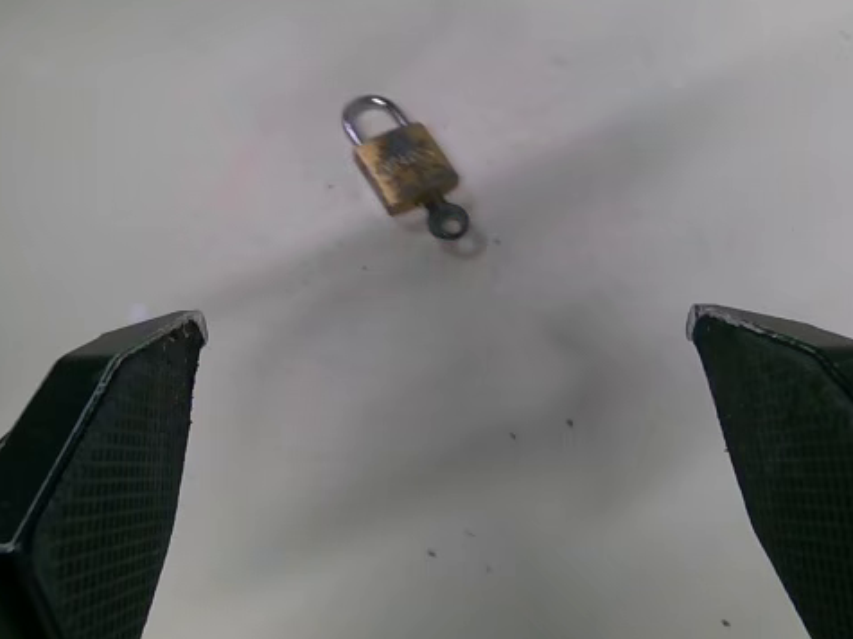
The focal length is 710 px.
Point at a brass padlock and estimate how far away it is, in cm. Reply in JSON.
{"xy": [403, 162], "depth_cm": 20.1}
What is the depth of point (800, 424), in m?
0.077
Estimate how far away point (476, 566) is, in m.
0.151
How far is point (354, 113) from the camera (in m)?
0.220
